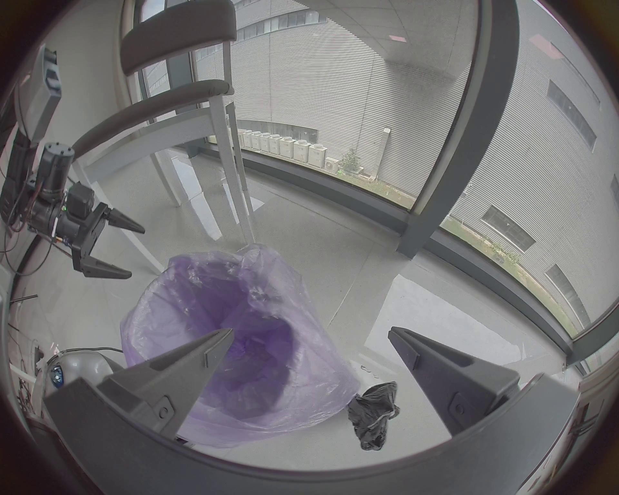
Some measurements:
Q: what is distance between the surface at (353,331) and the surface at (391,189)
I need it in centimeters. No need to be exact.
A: 50 cm
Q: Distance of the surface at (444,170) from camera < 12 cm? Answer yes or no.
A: No
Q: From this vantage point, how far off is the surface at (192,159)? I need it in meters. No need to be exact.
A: 0.93 m
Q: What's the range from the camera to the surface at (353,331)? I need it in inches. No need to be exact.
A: 15 in
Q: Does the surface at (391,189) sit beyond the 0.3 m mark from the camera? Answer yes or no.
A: Yes
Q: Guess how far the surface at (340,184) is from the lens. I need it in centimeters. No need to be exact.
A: 64 cm
